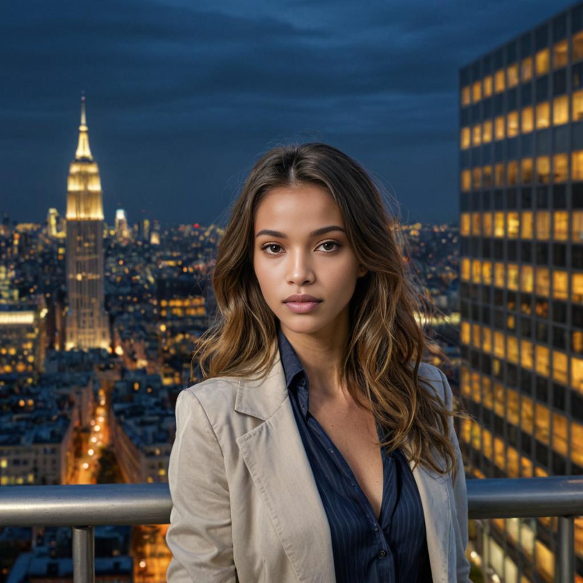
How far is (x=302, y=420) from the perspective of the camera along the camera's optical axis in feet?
7.12

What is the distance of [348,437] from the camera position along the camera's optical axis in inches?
88.0

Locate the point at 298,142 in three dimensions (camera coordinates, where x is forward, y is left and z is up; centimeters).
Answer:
(237, -2, 46)

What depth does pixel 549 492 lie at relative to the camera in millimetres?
2359

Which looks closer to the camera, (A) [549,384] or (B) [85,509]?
(B) [85,509]

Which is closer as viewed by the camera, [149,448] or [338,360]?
[338,360]

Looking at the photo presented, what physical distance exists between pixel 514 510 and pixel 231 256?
118 cm

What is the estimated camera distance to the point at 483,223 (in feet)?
148

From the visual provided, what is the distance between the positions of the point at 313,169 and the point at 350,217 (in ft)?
0.56

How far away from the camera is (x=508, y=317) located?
1638 inches

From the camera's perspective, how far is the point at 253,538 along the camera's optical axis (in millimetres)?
2016

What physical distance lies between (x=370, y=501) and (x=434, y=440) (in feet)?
1.07

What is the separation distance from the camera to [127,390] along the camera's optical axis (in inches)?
2943

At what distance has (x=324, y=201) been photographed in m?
2.18

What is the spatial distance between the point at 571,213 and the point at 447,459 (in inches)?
1386

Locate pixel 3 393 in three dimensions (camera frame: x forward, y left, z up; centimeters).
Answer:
(7138, 2698, -951)

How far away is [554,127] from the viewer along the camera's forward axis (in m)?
36.5

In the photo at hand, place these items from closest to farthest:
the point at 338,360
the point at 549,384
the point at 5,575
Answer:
the point at 338,360, the point at 5,575, the point at 549,384

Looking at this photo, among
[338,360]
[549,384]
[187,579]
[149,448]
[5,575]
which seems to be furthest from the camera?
[149,448]

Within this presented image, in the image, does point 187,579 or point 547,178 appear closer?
point 187,579

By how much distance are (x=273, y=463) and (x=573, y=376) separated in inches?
1371

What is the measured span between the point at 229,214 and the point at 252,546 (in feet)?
3.29

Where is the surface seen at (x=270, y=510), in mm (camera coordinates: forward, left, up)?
(1993, 54, -573)
